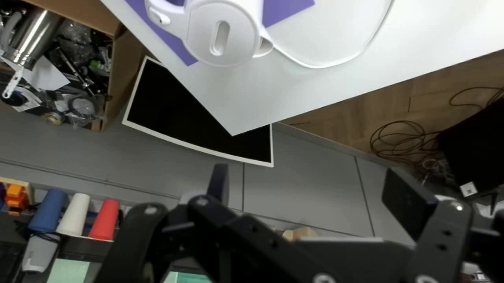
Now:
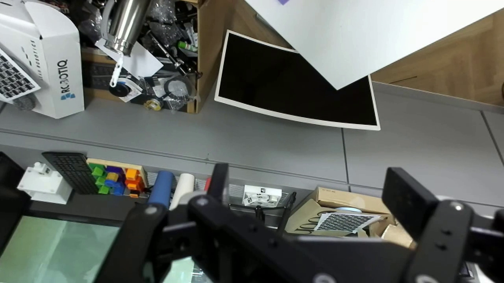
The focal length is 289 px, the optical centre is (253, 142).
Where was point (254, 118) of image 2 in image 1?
[162, 143]
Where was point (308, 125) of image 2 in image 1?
[214, 156]
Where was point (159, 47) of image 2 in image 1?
[67, 65]
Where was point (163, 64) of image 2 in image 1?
[69, 81]
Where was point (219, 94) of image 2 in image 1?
[128, 118]
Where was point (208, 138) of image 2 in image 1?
[111, 159]
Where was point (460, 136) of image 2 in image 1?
[337, 176]
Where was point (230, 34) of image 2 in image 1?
[147, 61]
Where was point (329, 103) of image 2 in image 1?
[233, 139]
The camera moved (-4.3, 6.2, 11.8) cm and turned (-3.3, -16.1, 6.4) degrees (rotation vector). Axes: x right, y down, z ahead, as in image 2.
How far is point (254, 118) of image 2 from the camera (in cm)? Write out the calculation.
Match in image 1: (162, 143)
Lens distortion: small
With the camera's turn undone = (162, 143) rotated by (3.3, 16.1, -6.4) degrees = (246, 132)
Disparity in y = 132 - 118 = 14 px
Pixels from centre = 132 - 142 = -10 px
Depth = (focal length * move down - pixels from centre * move ahead) / disparity = (289 * 6.2 - (-10) * 11.8) / 14 = (1791.8 - (-118)) / 14 = 1909.8 / 14 = 136.4 cm
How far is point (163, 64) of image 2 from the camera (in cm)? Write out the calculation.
Match in image 1: (69, 81)
Lens distortion: small
With the camera's turn undone = (69, 81) rotated by (3.3, 16.1, -6.4) degrees = (161, 86)
Disparity in y = 86 - 64 = 22 px
Pixels from centre = 86 - 142 = -56 px
Depth = (focal length * move down - pixels from centre * move ahead) / disparity = (289 * 6.2 - (-56) * 11.8) / 22 = (1791.8 - (-660.8)) / 22 = 2452.6 / 22 = 111.5 cm
